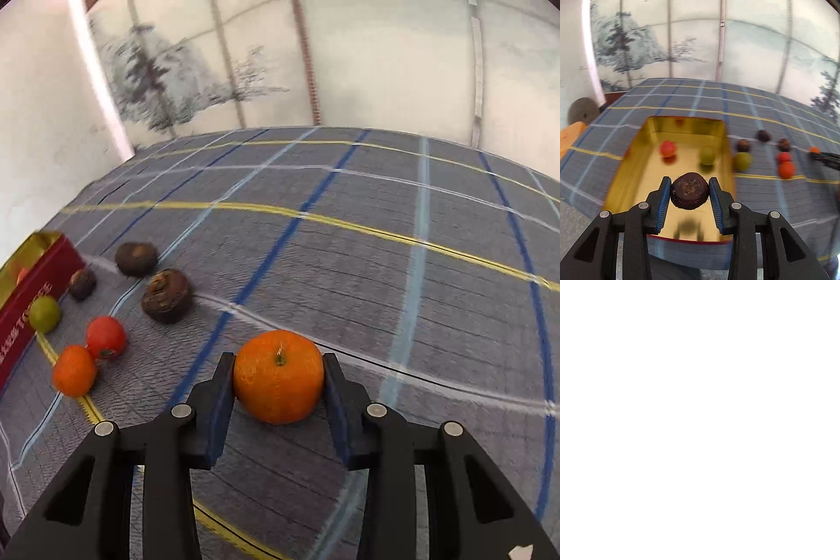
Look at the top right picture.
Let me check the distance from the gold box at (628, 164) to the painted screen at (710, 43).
96.7 cm

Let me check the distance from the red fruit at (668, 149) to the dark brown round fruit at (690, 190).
15.9 cm

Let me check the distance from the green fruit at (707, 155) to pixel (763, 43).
94.7 cm

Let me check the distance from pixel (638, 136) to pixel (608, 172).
10.1 cm

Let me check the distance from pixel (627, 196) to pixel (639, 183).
3.5 cm

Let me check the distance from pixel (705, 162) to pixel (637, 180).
13.1 cm

